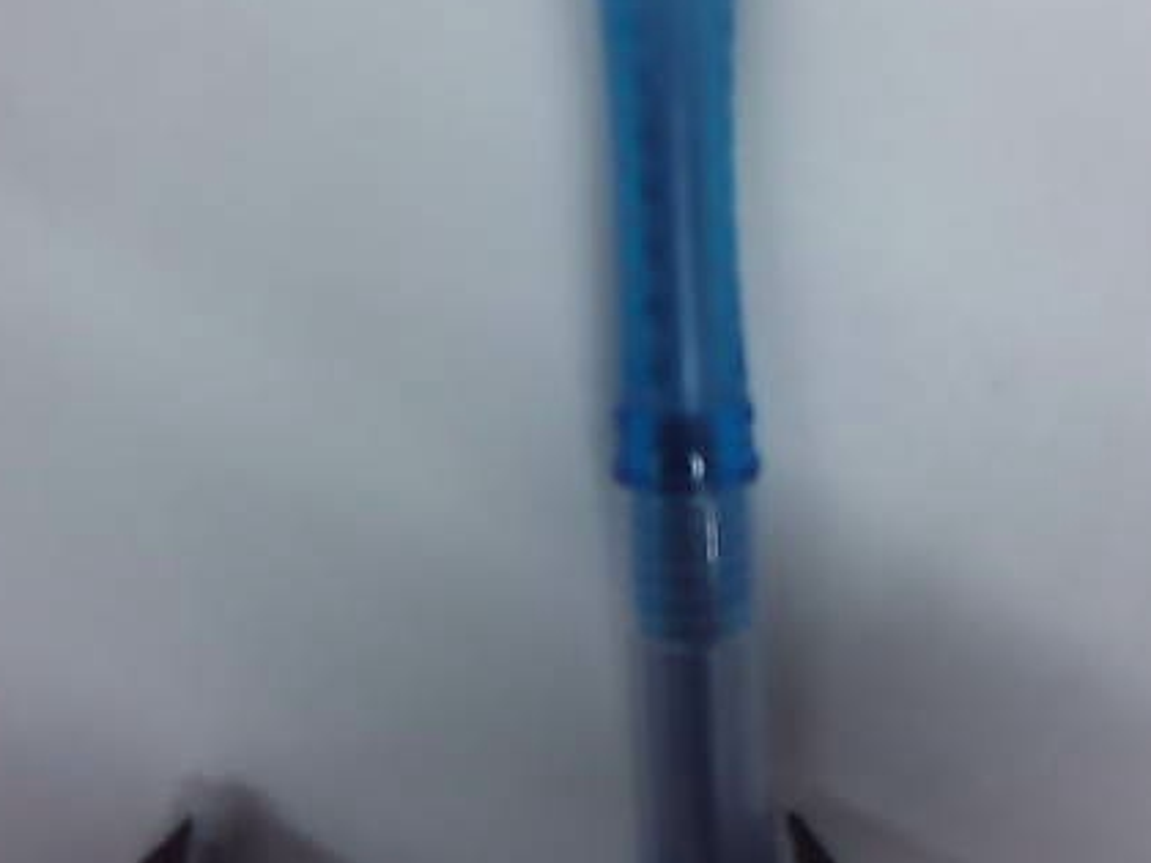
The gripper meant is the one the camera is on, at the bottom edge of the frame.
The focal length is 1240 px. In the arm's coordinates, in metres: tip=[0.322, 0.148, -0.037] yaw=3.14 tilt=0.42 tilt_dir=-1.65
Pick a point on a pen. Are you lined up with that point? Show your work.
Pen: pixel (683, 390)
Spot straight below the gripper: (482, 786)
Error right in the image ≈ 0.015 m
Error up in the image ≈ 0.035 m
Image right, in the arm's axes = (cos(yaw), sin(yaw)) = (cos(3.14), sin(3.14)) = (-1.000, 0.002)
Image up, in the arm's axes = (-sin(yaw), cos(yaw)) = (-0.002, -1.000)
Move = error right · image right + error up · image up = 0.015 · (-1.000, 0.002) + 0.035 · (-0.002, -1.000) = (-0.015, -0.035) m
New position = tip + move = (0.322, 0.148) + (-0.015, -0.035) = (0.307, 0.113) m
Length of the move = √((-0.015)² + (-0.035)²) = 0.038 m
Lined up (within 0.02 m)? 0.038 ≥ 0.02, so no
